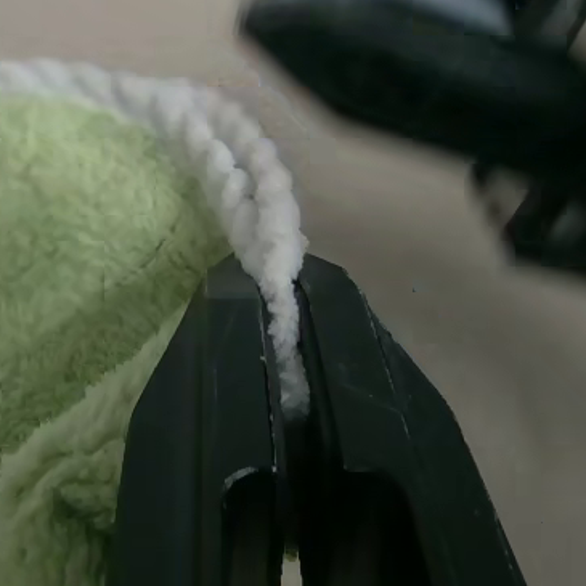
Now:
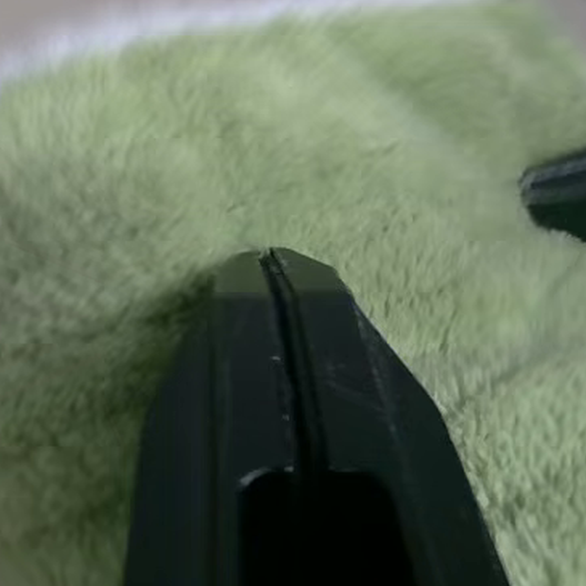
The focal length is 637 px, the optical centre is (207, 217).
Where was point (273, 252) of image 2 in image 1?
moved
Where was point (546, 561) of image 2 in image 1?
out of view
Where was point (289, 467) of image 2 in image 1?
on the gripper
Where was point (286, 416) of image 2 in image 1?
on the gripper
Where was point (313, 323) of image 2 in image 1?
on the gripper
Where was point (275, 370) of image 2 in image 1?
on the gripper
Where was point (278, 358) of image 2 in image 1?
on the gripper
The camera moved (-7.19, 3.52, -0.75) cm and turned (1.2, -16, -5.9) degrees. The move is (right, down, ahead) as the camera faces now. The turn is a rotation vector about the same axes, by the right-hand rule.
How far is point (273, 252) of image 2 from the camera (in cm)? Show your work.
In image 1: it moved, so can't triangulate
Depth by eye ≈ 9.2 cm
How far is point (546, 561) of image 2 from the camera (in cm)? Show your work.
In image 1: out of view, so can't triangulate
Depth by eye ≈ 8.3 cm
